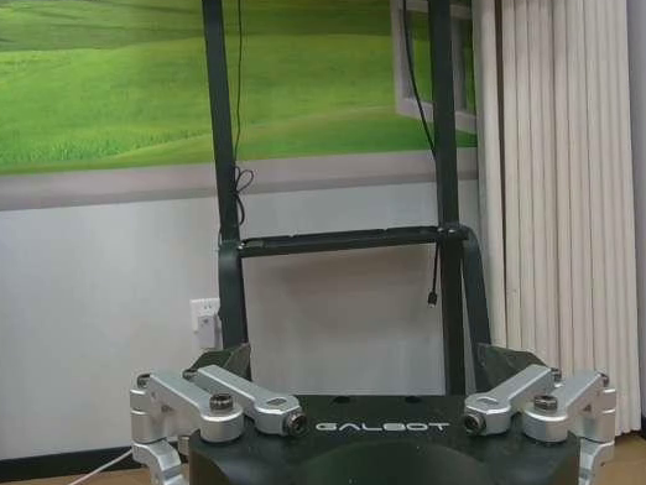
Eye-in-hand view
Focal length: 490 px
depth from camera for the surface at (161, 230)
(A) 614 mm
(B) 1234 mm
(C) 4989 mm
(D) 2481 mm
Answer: B
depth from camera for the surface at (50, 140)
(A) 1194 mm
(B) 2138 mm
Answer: A
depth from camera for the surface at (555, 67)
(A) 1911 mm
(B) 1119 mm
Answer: B
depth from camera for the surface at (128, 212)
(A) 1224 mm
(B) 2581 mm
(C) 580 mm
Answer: A
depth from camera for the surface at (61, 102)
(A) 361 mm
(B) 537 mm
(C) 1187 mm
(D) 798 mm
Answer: C
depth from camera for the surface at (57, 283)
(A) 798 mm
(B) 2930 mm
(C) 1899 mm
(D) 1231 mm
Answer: D
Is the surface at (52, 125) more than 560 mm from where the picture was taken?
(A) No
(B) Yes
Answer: B
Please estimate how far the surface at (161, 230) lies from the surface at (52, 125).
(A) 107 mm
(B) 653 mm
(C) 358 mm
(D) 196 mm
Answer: C
